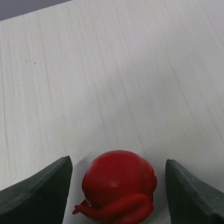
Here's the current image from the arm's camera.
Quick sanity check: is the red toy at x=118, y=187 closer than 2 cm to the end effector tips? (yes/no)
No.
